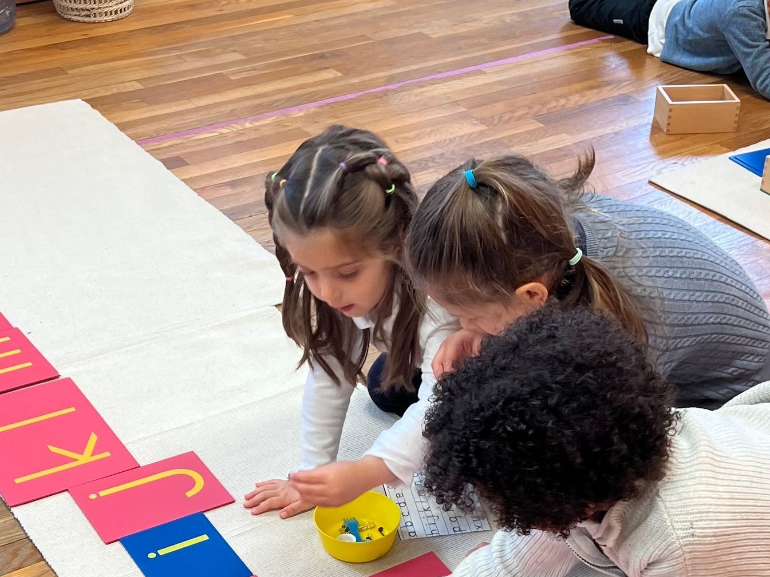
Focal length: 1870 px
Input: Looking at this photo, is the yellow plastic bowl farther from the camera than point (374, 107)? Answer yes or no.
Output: no
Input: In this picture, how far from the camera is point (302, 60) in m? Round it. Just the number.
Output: 3.3
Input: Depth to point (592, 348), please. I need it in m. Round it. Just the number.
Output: 1.7
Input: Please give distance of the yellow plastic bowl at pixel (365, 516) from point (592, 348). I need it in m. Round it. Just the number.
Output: 0.6
